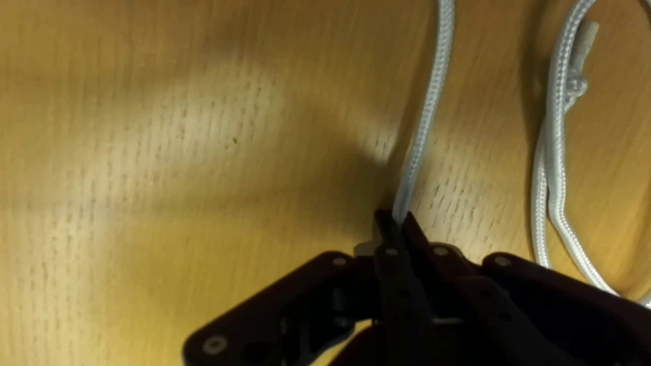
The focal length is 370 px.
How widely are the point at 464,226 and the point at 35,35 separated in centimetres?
19.1

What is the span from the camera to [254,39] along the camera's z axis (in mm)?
143

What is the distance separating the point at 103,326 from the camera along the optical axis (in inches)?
7.02

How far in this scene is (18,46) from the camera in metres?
0.14

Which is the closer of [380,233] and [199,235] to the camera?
[380,233]

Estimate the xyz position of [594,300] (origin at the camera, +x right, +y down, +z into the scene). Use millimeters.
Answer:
(72, 31, 100)

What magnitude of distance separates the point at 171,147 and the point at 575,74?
0.542ft

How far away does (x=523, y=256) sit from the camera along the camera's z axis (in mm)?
185

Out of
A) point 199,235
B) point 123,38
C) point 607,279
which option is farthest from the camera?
point 607,279

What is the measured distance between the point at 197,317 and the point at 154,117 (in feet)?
0.32

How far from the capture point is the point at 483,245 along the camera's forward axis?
7.14 inches

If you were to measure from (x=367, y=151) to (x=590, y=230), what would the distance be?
12.0 centimetres

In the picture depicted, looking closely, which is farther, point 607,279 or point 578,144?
point 607,279

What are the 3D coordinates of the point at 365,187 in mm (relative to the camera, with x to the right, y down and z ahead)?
(17, 1, 166)

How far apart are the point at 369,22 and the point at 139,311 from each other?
0.17 m

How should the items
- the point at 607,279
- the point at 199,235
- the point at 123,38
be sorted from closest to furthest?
the point at 123,38, the point at 199,235, the point at 607,279

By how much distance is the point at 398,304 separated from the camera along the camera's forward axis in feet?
0.30

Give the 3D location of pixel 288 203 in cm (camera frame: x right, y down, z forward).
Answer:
(-1.7, 0.8, 16.6)

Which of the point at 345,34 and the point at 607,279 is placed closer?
the point at 345,34

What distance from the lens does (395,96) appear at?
155mm

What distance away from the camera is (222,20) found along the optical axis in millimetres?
140

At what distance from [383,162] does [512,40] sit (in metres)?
0.07

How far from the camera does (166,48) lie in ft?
0.46
